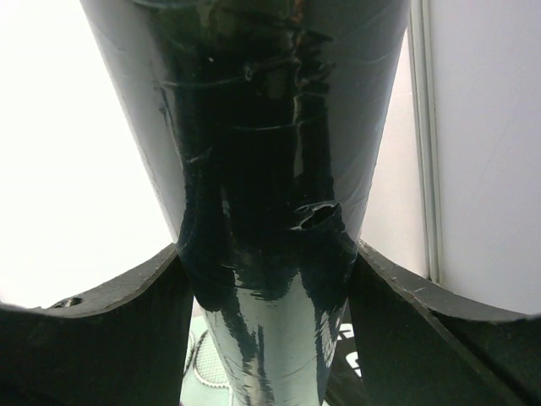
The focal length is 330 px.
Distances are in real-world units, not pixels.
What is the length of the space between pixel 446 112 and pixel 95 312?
0.716 metres

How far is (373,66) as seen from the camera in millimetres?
62

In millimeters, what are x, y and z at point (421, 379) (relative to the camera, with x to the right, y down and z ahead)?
(32, 38, 72)

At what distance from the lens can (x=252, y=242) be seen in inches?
3.15

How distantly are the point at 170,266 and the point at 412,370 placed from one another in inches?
2.89

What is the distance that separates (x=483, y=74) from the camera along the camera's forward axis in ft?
1.660

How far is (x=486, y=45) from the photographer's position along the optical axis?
486 mm

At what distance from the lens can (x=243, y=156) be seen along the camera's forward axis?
65 mm

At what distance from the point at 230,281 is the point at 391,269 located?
0.161 feet

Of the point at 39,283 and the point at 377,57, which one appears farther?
the point at 39,283

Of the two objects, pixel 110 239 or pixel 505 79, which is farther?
pixel 110 239

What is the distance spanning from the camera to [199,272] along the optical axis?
3.81 inches

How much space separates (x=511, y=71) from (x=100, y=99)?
75.1 centimetres

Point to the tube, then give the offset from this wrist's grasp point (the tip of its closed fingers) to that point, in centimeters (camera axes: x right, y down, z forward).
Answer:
(270, 127), offset (0.1, -3.1, -8.8)

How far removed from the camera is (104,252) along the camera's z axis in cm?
84.8

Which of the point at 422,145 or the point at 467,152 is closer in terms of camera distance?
the point at 467,152

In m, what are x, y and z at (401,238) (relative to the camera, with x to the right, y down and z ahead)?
(0.321, 0.083, 0.829)

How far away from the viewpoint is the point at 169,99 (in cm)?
5.9
